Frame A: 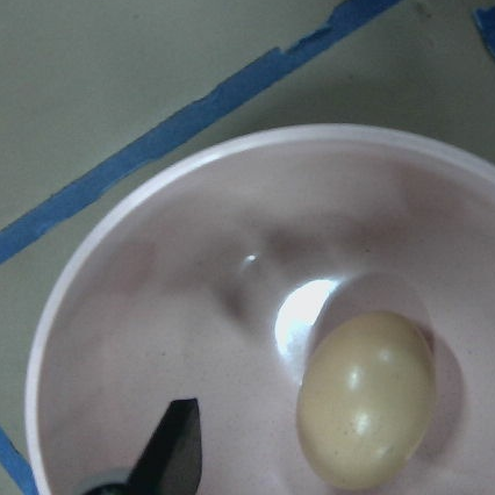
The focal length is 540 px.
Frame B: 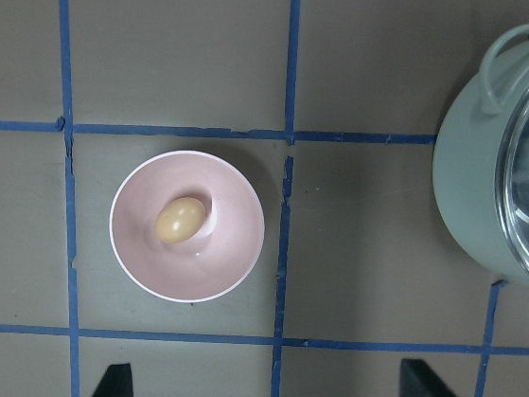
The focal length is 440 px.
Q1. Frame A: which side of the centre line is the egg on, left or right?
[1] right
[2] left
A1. [1]

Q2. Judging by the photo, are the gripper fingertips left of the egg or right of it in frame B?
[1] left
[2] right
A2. [2]

